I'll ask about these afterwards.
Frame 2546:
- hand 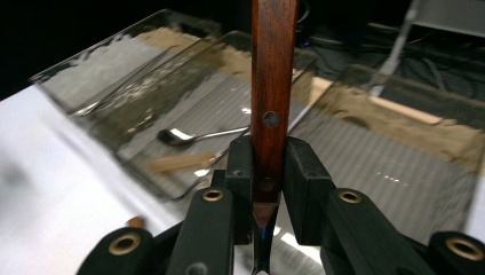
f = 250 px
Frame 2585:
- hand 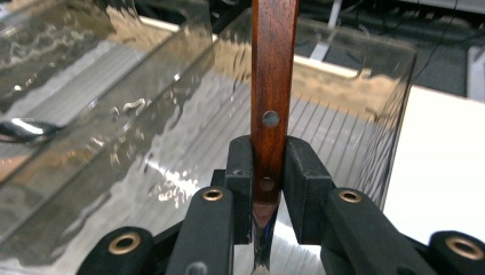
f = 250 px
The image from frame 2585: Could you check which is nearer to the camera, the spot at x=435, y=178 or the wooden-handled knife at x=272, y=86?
the wooden-handled knife at x=272, y=86
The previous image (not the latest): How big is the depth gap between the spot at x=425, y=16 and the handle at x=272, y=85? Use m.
approx. 1.159 m
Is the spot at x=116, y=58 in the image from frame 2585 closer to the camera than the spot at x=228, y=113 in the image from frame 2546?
yes
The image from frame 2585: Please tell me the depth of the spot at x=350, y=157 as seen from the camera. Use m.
approx. 0.223 m
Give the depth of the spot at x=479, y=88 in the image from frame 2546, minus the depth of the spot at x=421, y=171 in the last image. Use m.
1.064 m
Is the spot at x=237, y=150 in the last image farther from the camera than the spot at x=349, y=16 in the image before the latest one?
no
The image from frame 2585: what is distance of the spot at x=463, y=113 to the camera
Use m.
approx. 0.240 m
